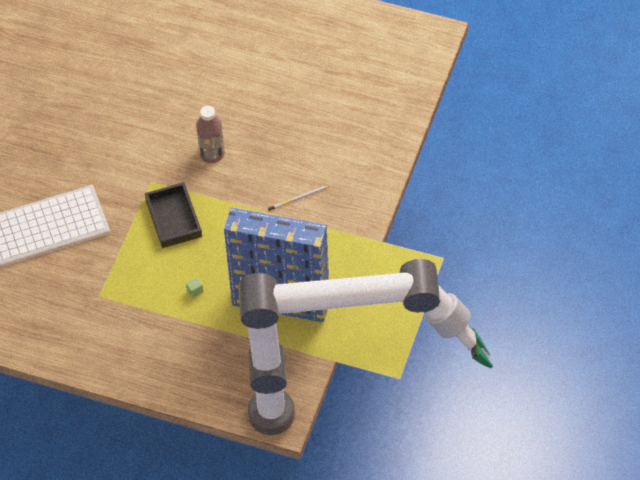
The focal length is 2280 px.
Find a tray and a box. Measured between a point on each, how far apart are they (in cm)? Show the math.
Tray: at (173, 215), depth ≈ 491.1 cm
Box: at (276, 252), depth ≈ 457.0 cm
Offset across the image ≈ 24.2 cm
Depth offset = 491.1 − 457.0 = 34.1 cm
Total distance = √(offset across the image² + depth offset²) = √(24.2² + 34.1²) = 41.8 cm
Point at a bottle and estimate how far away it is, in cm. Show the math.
Position in the image: (210, 136)
Edge pixels: (197, 135), (222, 133)
Apparent size = √((222 − 197)² + (135 − 133)²) = 25 px
Real size ≈ 5.4 cm
Depth = focal length × real size ÷ apparent size = 2280 × 5.4 ÷ 25 = 492.5 cm
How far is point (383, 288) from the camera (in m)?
4.332
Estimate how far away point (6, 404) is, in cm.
541.4
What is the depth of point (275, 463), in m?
5.307
